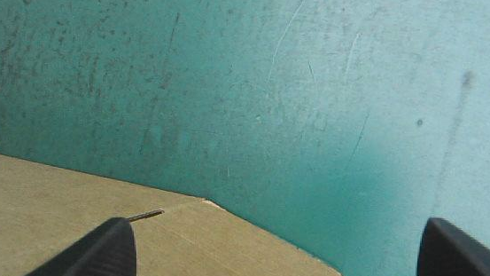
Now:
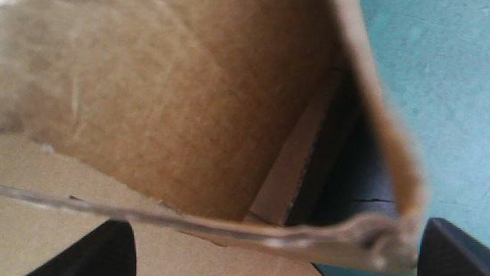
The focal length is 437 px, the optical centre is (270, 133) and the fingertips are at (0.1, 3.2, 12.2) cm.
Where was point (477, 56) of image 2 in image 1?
[261, 157]
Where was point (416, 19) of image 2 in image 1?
[210, 133]
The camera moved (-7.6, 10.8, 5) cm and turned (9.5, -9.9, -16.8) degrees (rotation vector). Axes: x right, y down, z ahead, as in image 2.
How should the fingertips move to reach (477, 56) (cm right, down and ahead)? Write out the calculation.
Same point in image 1: (261, 157)
Lens distortion: small
With the camera's turn undone = (261, 157) rotated by (-9.5, 9.9, 16.8) degrees = (319, 238)
Shift in y = 238 - 56 = 182 px
Pixels from centre = 238 - 133 = 105 px
Depth = (focal length × move down - pixels from centre × move ahead) / shift = (437 × 10.8 - 105 × 5) / 182 = (4719.6 - 525) / 182 = 4194.6 / 182 = 23.0 cm
Right of the camera ≈ 10.8 cm
Down from the camera ≈ -4.0 cm
From the fingertips = (right, down, depth) - fingertips = (10.8, -4.0, 23.0) - (0.1, 3.2, 12.2) = (10.7, -7.2, 10.8) cm
Would the fingertips close on that exact spot? no
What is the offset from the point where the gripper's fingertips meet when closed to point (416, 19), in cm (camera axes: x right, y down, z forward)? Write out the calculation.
Same point in image 1: (210, 133)
Lens distortion: small
With the camera's turn undone = (210, 133) rotated by (-9.5, 9.9, 16.8) degrees = (277, 198)
Shift in y = 198 - 19 = 179 px
Pixels from centre = 198 - 133 = 65 px
Depth = (focal length × move down - pixels from centre × move ahead) / shift = (437 × 10.8 - 65 × 5) / 179 = (4719.6 - 325) / 179 = 4394.6 / 179 = 24.6 cm
Right of the camera = (x - centre x) × depth / focal length = (416 - 270) × 24.6 / 437 = 8.2 cm
Down from the camera = (y - centre y) × depth / focal length = (19 - 133) × 24.6 / 437 = -6.4 cm
From the fingertips = (right, down, depth) - fingertips = (8.2, -6.4, 24.6) - (0.1, 3.2, 12.2) = (8.1, -9.6, 12.4) cm
Would the fingertips close on that exact spot? no
